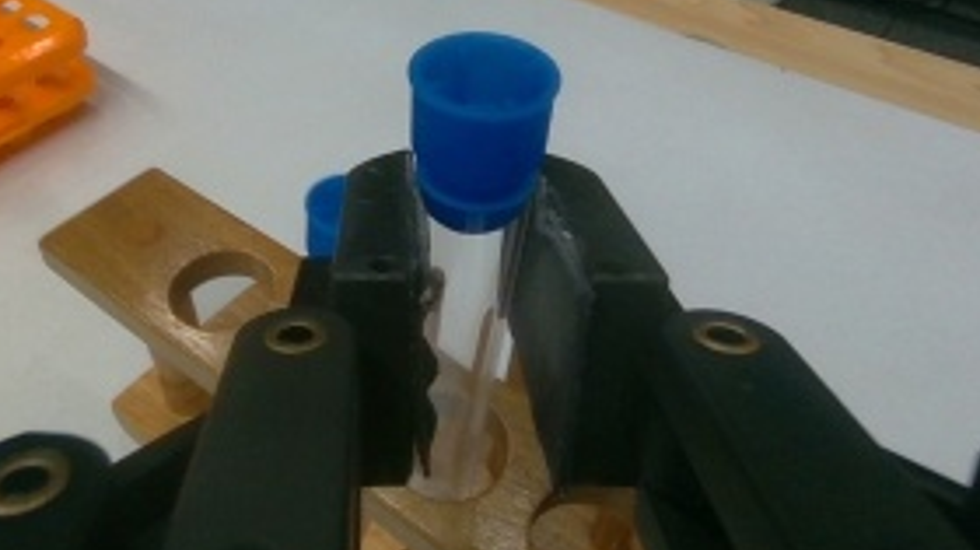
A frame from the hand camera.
Query: Jaw opening for the blue cap seen at 488,82?
Result: 0.5 inches.
Query: Please report the distance between the lens and the blue cap seen at 488,82.
A) 4.8 inches B) 1.7 inches C) 2.8 inches D) 1.0 inches
Result: C
